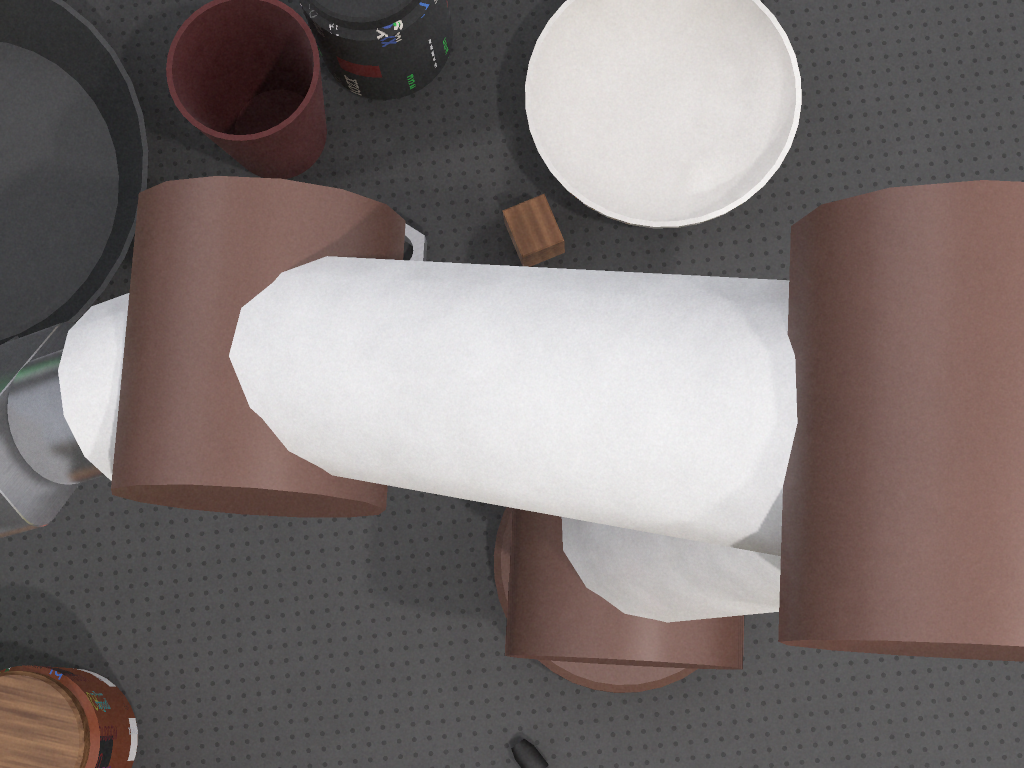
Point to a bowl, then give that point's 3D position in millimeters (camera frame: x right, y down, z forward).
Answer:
(663, 105), at (87, -160, 1045)

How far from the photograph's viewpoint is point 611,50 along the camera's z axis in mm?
1048

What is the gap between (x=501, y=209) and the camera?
1.043 m

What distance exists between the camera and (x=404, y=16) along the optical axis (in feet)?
3.120

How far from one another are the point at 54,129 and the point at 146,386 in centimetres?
44.2

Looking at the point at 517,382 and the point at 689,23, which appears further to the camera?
the point at 689,23

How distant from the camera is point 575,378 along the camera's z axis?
0.540 meters

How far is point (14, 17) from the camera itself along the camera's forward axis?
105.1 centimetres

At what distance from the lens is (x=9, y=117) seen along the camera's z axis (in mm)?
1060

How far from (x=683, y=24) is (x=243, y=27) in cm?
25.2

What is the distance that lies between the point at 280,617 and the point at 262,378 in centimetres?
39.0

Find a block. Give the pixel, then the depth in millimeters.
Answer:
[534,231], 1010 millimeters

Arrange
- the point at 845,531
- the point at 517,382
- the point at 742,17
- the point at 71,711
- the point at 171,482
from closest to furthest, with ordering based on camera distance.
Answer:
the point at 845,531 < the point at 517,382 < the point at 171,482 < the point at 71,711 < the point at 742,17

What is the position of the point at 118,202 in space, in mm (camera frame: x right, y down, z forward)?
(-227, -105, 1047)

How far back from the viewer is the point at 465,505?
3.327ft

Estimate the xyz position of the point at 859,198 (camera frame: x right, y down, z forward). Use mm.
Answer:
(90, -48, 469)

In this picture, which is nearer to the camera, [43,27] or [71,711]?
[71,711]

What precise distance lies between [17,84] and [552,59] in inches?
12.37

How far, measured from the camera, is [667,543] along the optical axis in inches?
25.26
